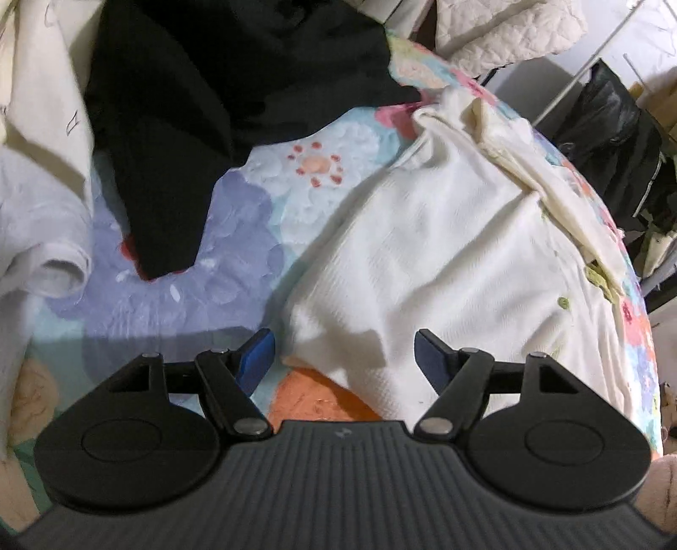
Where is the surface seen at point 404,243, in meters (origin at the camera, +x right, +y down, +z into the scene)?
(0.044, -0.021, 0.224)

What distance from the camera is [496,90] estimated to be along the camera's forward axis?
3.671 ft

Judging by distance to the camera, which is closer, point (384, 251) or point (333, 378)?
point (333, 378)

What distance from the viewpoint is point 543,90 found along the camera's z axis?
1.02m

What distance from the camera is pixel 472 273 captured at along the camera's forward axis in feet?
0.79

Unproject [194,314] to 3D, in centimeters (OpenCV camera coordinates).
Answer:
(-7.4, 2.1, 14.5)

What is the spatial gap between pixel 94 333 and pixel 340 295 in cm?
13.3

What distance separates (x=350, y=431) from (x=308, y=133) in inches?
9.47

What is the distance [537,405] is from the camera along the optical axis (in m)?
0.06

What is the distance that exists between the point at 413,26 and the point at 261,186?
0.98 meters

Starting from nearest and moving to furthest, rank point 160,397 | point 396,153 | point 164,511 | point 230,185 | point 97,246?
point 164,511 → point 160,397 → point 97,246 → point 230,185 → point 396,153

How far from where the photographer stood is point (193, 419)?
0.197 feet

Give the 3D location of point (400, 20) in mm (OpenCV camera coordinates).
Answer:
(189, -814, 772)

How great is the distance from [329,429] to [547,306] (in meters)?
0.30

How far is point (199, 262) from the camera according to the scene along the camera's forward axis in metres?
0.16

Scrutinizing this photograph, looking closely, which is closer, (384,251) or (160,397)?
(160,397)

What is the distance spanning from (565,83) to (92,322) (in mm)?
1614

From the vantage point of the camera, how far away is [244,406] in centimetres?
7.1

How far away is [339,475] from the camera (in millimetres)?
49

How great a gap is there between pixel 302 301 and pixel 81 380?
4.82 inches

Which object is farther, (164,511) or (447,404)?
(447,404)

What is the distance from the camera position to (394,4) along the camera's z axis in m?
0.74

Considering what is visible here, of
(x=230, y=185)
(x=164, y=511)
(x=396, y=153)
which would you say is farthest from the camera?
(x=396, y=153)
